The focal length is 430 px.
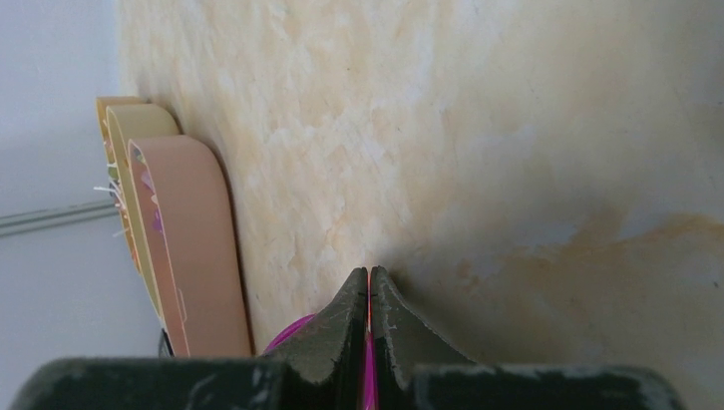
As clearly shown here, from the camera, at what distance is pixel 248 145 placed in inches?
9.22

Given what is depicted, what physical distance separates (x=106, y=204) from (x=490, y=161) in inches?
42.11

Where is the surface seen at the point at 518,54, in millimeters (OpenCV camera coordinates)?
(33, -31, 89)

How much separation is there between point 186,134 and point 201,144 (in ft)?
0.223

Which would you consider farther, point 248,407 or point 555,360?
point 555,360

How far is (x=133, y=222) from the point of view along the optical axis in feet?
1.428

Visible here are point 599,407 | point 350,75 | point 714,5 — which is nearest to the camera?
point 599,407

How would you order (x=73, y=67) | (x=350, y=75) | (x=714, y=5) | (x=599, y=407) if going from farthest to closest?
(x=73, y=67) > (x=350, y=75) > (x=714, y=5) > (x=599, y=407)

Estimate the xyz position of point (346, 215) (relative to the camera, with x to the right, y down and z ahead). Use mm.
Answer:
(-6, 4, 162)

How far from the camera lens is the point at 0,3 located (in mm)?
490

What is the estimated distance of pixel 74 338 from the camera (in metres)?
0.875

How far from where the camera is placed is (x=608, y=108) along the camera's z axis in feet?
0.248

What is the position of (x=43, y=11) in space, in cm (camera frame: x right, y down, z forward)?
(-36.7, -22.3, 51.5)

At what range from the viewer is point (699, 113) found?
6.4 cm

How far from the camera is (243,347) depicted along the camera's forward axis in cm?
30.7

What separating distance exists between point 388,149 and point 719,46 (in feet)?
0.278

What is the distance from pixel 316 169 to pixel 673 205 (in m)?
0.128

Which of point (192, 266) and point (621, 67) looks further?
point (192, 266)

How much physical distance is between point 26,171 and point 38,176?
0.098 ft

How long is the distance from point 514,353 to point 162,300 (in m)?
0.334

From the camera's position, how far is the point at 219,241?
27.6 cm

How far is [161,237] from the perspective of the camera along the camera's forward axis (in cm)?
34.9

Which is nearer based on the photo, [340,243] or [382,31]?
[382,31]
